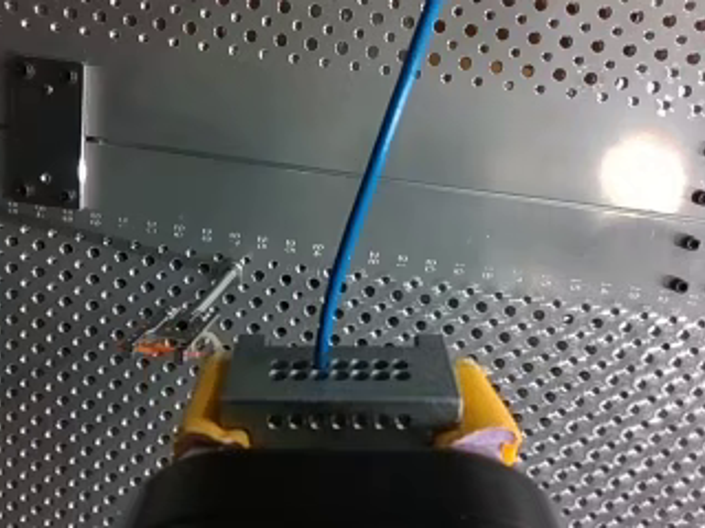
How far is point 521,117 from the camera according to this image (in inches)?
17.34

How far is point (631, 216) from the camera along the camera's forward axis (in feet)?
1.48

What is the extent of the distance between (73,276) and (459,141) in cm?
29.0

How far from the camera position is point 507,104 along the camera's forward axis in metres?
0.44

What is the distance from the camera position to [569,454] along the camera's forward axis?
0.50 m

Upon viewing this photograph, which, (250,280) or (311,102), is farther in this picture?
(250,280)

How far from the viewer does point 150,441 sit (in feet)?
1.66

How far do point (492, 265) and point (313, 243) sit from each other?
4.93 inches

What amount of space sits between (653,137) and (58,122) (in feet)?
1.29

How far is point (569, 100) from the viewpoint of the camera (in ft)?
1.43

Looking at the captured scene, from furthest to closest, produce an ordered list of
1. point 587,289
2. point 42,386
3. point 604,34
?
point 42,386 → point 587,289 → point 604,34

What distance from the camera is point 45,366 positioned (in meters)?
0.50

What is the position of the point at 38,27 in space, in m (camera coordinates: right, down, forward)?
(-0.208, -0.157, 0.439)

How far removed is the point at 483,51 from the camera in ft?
1.43

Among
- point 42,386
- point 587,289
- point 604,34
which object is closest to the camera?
point 604,34

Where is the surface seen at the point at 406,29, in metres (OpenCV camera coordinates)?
(0.034, -0.150, 0.430)

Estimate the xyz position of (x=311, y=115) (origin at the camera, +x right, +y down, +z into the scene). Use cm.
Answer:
(-2.7, -9.9, 44.5)

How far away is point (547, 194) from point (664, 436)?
20.0 cm

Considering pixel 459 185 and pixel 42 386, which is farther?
pixel 42 386

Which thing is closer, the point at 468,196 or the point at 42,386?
the point at 468,196

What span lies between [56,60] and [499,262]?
1.074 feet

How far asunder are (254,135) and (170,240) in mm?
97

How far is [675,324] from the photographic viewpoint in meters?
0.47
